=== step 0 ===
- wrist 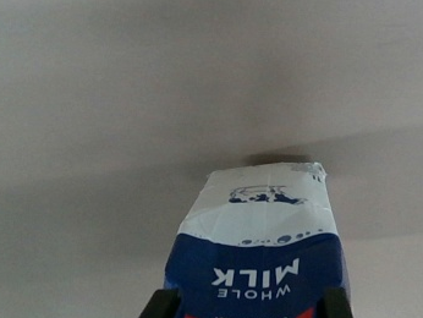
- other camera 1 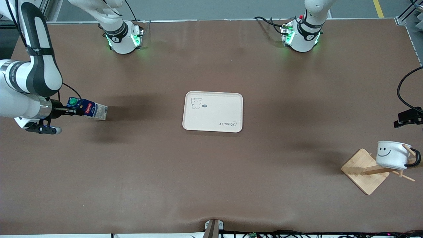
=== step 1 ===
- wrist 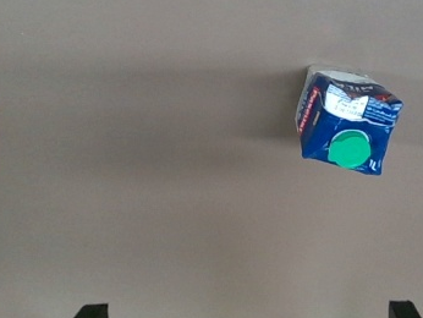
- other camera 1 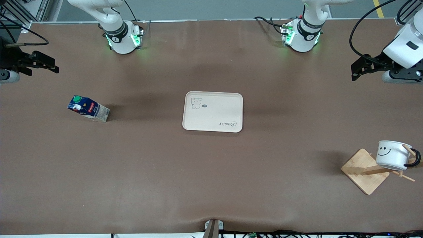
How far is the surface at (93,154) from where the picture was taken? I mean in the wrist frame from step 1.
0.648 m

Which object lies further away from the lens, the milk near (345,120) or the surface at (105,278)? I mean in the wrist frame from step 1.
The surface at (105,278)

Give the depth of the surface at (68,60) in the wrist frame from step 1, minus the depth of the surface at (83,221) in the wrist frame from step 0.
0.240 m

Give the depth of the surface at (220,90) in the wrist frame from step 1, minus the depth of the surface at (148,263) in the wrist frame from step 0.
0.204 m

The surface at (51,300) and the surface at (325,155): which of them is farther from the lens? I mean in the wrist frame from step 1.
The surface at (51,300)

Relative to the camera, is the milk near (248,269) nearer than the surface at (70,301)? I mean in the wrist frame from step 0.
Yes

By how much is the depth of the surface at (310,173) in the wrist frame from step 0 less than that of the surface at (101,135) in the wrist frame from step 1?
0.361 m

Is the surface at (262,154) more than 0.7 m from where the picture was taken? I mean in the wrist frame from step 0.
No

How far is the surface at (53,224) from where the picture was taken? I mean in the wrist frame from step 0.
0.376 m

